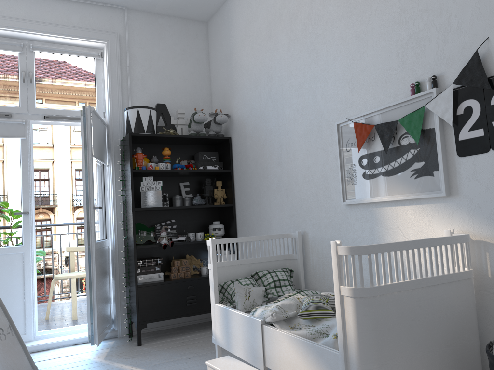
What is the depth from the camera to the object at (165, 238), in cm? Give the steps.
Edge pixels: (163, 227), (171, 247)
Physical size parallel to the image plane ≈ 17.4 cm
Size in the image = √((171 - 163)² + (247 - 227)²) = 22 px
Focal length ≈ 430 px
Distance from the camera = focal length · physical size / size in the image = 430 · 17.4 / 22 = 340.1 cm
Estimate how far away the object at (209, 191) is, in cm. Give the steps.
Edge pixels: (209, 178), (208, 205)
Physical size parallel to the image plane ≈ 24.1 cm
Size in the image = √((209 - 208)² + (205 - 178)²) = 27 px
Distance from the camera = focal length · physical size / size in the image = 430 · 24.1 / 27 = 383.8 cm
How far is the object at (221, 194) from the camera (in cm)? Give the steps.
Edge pixels: (219, 181), (220, 204)
Physical size parallel to the image plane ≈ 21.5 cm
Size in the image = √((220 - 219)² + (204 - 181)²) = 23 px
Distance from the camera = focal length · physical size / size in the image = 430 · 21.5 / 23 = 402.0 cm
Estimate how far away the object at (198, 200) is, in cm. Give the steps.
Edge pixels: (176, 201), (212, 200)
Physical size parallel to the image plane ≈ 31.8 cm
Size in the image = √((212 - 176)² + (201 - 200)²) = 36 px
Distance from the camera = focal length · physical size / size in the image = 430 · 31.8 / 36 = 379.8 cm
